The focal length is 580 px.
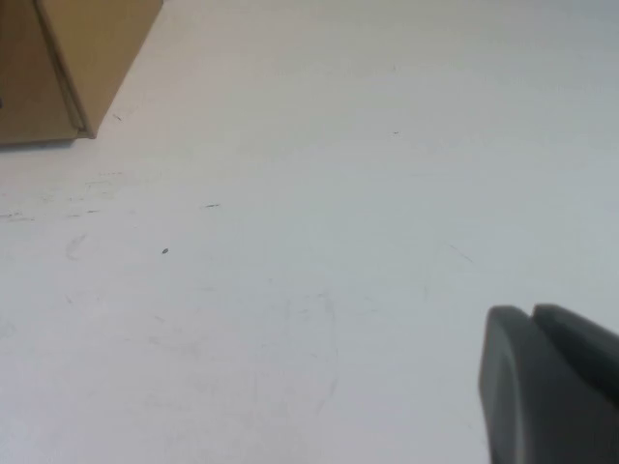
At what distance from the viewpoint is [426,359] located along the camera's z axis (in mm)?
261

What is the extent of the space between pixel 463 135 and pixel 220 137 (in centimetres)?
17.1

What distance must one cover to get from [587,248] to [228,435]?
20.4 cm

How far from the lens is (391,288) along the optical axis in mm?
296

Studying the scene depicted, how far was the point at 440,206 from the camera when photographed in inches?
13.46

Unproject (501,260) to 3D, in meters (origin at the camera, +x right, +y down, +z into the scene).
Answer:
(0.103, 0.011, 0.304)

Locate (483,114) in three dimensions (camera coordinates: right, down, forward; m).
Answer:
(0.129, -0.088, 0.417)

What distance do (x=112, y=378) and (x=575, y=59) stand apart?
0.418 metres

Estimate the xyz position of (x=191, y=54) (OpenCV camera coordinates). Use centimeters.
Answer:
(-10.1, -16.9, 53.9)

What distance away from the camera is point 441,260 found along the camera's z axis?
0.308 meters

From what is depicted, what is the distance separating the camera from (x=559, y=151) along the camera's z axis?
37.4 cm

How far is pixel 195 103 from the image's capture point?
46.5 centimetres

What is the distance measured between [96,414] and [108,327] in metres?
0.050

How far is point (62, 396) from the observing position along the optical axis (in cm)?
26.2

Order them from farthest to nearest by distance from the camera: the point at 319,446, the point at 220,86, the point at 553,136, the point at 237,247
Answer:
the point at 220,86 > the point at 553,136 > the point at 237,247 > the point at 319,446

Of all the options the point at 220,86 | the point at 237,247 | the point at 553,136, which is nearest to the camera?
the point at 237,247

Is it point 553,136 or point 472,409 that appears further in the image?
point 553,136

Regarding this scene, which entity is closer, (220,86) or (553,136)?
(553,136)

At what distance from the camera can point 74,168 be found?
1.336ft

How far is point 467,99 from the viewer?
43.6 centimetres

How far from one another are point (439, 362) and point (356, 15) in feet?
1.381

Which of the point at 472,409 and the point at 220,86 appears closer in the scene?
the point at 472,409

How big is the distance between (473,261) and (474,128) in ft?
0.445
